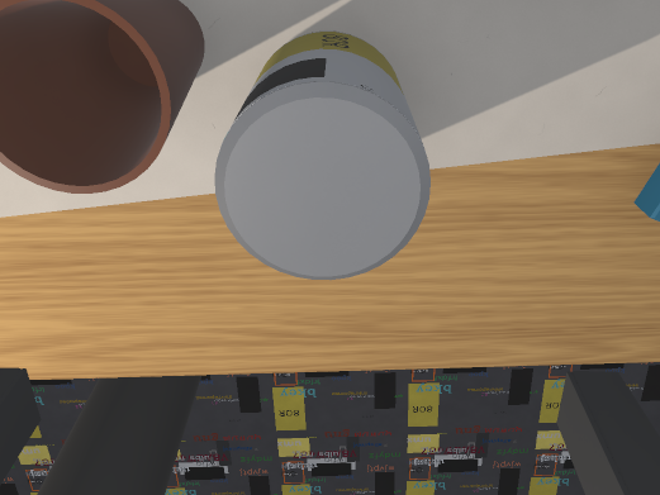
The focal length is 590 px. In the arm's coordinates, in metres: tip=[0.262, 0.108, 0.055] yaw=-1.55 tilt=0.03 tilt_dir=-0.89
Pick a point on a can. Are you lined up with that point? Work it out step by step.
Can: at (323, 161)
Spot straight below the gripper: (316, 185)
Gap right in the picture ≈ 0.003 m
Gap up in the picture ≈ 0.008 m
Picture right, in the arm's axes = (cos(yaw), sin(yaw)) = (cos(-1.55), sin(-1.55)) = (0.021, -1.000)
Picture up, in the arm's axes = (-sin(yaw), cos(yaw)) = (1.000, 0.021)
Move = gap right × picture right + gap up × picture up = 0.003 × (0.021, -1.000) + 0.008 × (1.000, 0.021) = (0.008, -0.003) m
Goal = tip + move = (0.262, 0.108) + (0.008, -0.003) = (0.270, 0.105) m
Distance to move = √(0.008² + (-0.003)²) = 0.009 m
Lined up (within 0.02 m)? 0.009 < 0.02, so yes
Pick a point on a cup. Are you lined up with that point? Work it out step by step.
Cup: at (77, 82)
Spot straight below the gripper: (316, 185)
Gap right in the picture ≈ -0.104 m
Gap up in the picture ≈ 0.017 m
Picture right, in the arm's axes = (cos(yaw), sin(yaw)) = (cos(-1.55), sin(-1.55)) = (0.021, -1.000)
Picture up, in the arm's axes = (-sin(yaw), cos(yaw)) = (1.000, 0.021)
Move = gap right × picture right + gap up × picture up = -0.104 × (0.021, -1.000) + 0.017 × (1.000, 0.021) = (0.015, 0.104) m
Goal = tip + move = (0.262, 0.108) + (0.015, 0.104) = (0.277, 0.212) m
Distance to move = √(0.015² + 0.104²) = 0.105 m
Lined up (within 0.02 m)? 0.105 ≥ 0.02, so no
